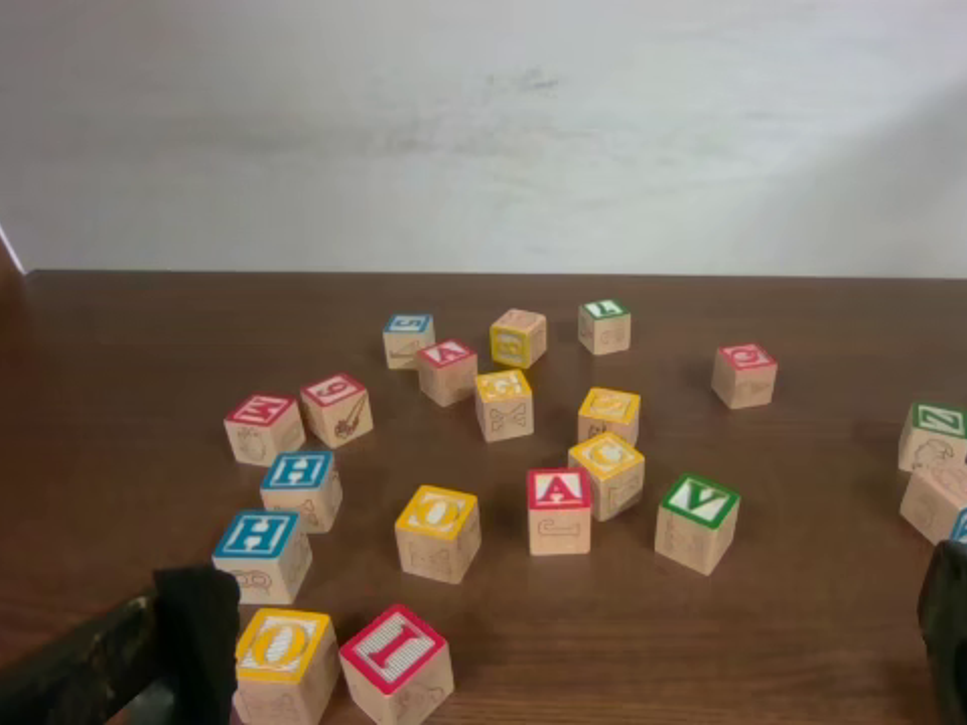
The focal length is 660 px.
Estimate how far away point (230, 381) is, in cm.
46.3
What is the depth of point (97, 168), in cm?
58.6
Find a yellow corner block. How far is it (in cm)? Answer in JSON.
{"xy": [283, 635], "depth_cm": 24.8}
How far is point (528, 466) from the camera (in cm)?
38.3
